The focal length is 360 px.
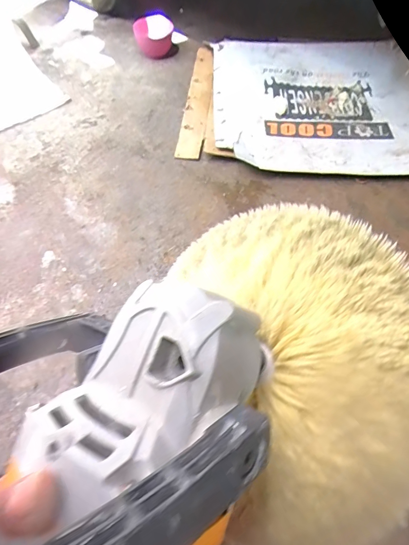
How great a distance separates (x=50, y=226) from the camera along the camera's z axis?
0.972m

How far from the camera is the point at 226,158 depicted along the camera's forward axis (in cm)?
107.3

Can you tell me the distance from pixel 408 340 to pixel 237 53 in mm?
1453

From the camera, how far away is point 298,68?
1.331 meters

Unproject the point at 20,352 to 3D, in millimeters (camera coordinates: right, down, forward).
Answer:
(-114, 49, 219)

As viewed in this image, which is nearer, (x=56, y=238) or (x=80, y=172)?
(x=56, y=238)

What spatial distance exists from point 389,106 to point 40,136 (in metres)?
1.195

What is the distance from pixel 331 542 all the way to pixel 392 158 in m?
1.135

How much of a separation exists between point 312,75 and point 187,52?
0.511m

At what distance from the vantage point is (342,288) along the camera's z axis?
0.214 metres

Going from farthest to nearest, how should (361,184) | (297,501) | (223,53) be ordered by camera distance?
(223,53) > (361,184) > (297,501)

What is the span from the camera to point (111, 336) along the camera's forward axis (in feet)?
0.601

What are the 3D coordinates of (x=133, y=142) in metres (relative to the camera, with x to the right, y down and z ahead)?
(-0.231, -0.424, 1.159)

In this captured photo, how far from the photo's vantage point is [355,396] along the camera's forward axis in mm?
194

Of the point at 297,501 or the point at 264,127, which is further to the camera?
the point at 264,127

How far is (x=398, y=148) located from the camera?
3.623ft

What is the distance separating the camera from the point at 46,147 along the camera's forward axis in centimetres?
116.6

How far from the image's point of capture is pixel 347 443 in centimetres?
19.2

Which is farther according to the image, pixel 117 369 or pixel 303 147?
pixel 303 147

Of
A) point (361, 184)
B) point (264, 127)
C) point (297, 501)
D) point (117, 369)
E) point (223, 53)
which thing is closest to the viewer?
point (117, 369)

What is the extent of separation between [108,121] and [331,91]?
0.805 metres

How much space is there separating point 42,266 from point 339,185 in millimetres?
856

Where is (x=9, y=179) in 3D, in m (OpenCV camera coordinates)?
(-0.605, -0.289, 1.105)
